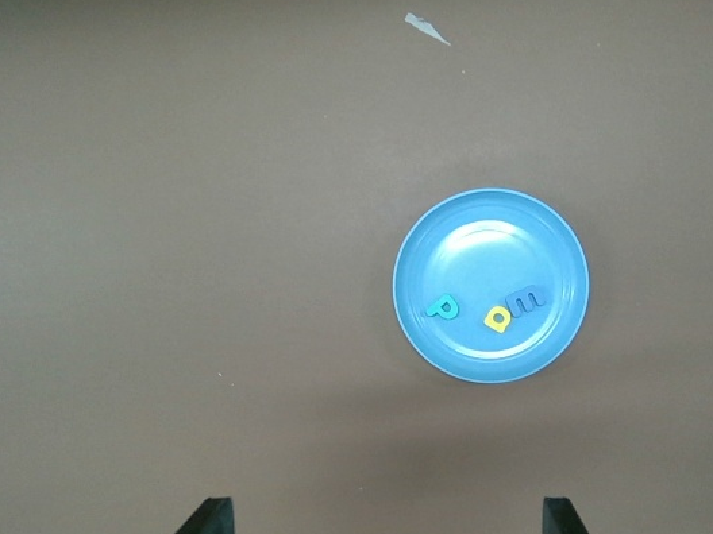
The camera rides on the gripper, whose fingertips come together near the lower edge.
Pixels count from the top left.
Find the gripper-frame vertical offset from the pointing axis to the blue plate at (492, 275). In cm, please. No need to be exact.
up by 7 cm

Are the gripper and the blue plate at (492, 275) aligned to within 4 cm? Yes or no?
no

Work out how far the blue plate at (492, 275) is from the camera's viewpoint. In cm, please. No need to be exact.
54 cm

